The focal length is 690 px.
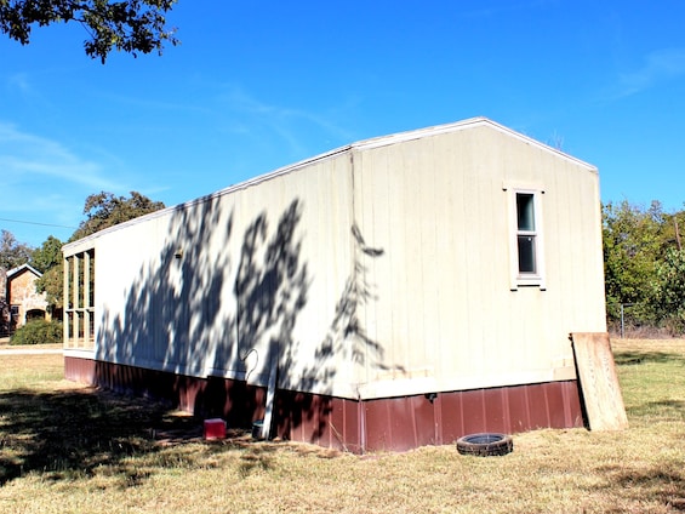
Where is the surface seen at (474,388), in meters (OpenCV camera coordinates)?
(1.53, 1.52, 7.94)

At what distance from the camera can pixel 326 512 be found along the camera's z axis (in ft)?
17.2

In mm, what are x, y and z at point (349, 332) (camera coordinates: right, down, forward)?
(78, 807, 7358)

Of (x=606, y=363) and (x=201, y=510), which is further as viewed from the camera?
(x=606, y=363)

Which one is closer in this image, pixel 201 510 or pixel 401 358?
pixel 201 510

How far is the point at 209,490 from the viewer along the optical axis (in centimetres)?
596

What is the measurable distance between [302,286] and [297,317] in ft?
1.24

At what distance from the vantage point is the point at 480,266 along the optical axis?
8.16m

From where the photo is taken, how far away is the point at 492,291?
8201mm

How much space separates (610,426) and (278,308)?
4.32m

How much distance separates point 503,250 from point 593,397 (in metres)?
2.16

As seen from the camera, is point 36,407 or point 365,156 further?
point 36,407

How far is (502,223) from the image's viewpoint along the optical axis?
8398 millimetres

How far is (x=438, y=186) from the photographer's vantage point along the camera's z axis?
7957mm

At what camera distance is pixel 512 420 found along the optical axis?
27.0ft

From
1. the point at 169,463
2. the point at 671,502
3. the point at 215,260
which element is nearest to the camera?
the point at 671,502

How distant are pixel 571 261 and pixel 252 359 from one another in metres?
4.36

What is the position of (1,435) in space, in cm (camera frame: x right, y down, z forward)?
(-432, 227, 885)

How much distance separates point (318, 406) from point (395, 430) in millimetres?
1011

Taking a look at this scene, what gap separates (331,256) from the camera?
7809 mm

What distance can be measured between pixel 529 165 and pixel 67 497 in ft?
20.7

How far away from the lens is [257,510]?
17.4 feet

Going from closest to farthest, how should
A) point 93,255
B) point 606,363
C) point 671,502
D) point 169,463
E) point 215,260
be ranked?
point 671,502 < point 169,463 < point 606,363 < point 215,260 < point 93,255
